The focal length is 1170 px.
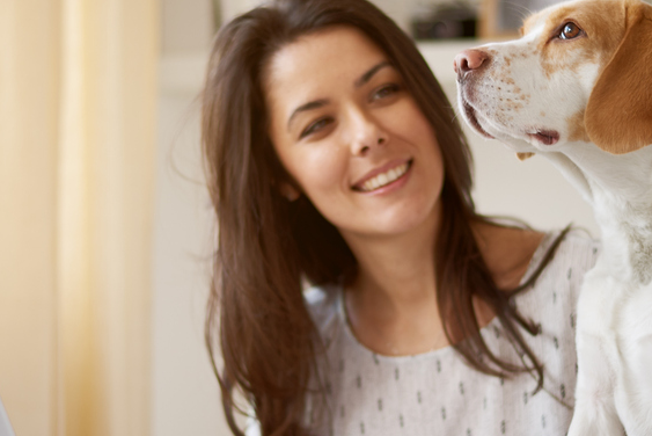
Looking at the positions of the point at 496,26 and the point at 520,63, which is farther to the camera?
the point at 496,26

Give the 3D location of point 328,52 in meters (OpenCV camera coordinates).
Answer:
(0.00, -0.22, 1.55)

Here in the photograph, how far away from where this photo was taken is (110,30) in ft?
6.90

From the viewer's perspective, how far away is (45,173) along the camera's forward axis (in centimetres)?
194

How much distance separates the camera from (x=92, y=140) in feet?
6.83

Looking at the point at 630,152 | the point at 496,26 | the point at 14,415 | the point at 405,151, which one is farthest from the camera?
the point at 496,26

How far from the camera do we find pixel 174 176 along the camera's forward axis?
2.66 meters

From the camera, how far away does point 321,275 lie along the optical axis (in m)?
1.70

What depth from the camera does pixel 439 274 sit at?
1.55 meters

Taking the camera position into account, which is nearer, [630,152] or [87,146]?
[630,152]

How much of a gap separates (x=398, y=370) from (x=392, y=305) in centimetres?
12

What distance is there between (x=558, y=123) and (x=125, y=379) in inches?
47.9

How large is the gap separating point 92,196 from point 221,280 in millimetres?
540

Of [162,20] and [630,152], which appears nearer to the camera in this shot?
[630,152]

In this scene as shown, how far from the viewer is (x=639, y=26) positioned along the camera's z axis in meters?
1.07

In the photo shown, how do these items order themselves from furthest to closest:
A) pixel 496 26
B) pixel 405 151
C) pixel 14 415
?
pixel 496 26 > pixel 14 415 > pixel 405 151

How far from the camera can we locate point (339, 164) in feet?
4.90

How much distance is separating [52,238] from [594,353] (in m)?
1.11

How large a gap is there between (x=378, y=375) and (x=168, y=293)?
1234 mm

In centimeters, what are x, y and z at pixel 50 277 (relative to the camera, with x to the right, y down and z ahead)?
(-45, 10, 194)

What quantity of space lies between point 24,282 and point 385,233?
68 cm

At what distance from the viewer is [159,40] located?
2.54 m

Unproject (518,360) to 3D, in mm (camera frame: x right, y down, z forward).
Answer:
(244, 180, 1477)
